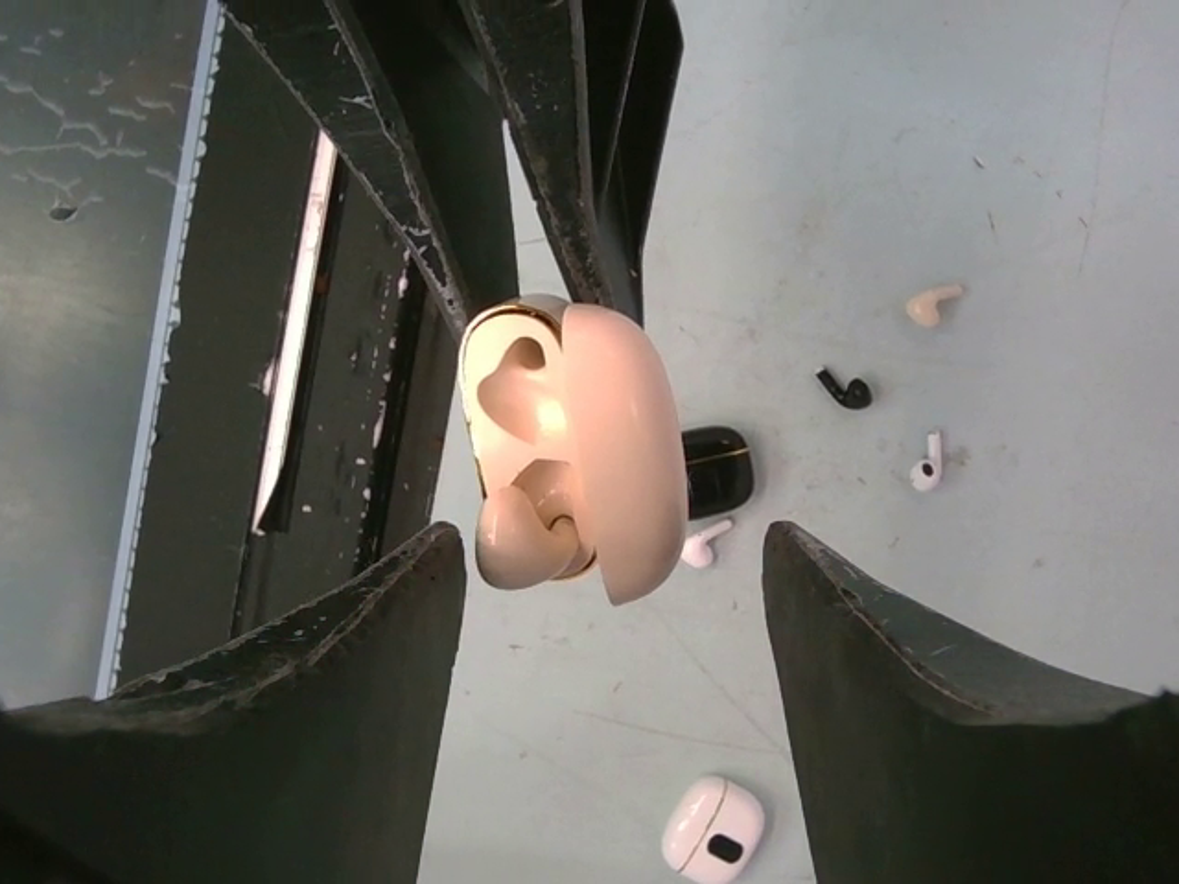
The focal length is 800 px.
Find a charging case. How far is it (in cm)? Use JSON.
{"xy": [588, 446], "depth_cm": 12.2}
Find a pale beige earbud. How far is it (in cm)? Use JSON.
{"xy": [925, 302], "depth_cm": 40.4}
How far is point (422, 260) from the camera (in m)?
0.15
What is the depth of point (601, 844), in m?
0.43
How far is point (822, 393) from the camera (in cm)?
41.5
